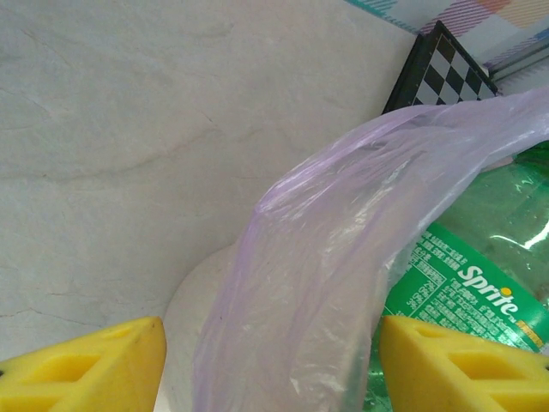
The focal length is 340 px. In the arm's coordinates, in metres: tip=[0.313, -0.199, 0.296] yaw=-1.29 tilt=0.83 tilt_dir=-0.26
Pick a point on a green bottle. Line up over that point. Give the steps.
Green bottle: at (480, 258)
Going straight down, the gripper lands at: (134, 300)
Gap right in the image: about 0.053 m
Gap up in the image: about 0.020 m
Image right, in the arm's axes = (cos(yaw), sin(yaw)) = (cos(-1.29), sin(-1.29)) = (0.277, -0.961)
Image up, in the arm's axes = (-sin(yaw), cos(yaw)) = (0.961, 0.277)
Move = gap right * image right + gap up * image up = 0.053 * (0.277, -0.961) + 0.020 * (0.961, 0.277) = (0.034, -0.045) m
Target = tip + move = (0.313, -0.199) + (0.034, -0.045) = (0.347, -0.244) m
Length of the move = sqrt(0.034^2 + (-0.045)^2) = 0.056 m
Lined up to begin with (within 0.02 m)? 0.056 >= 0.02, so no
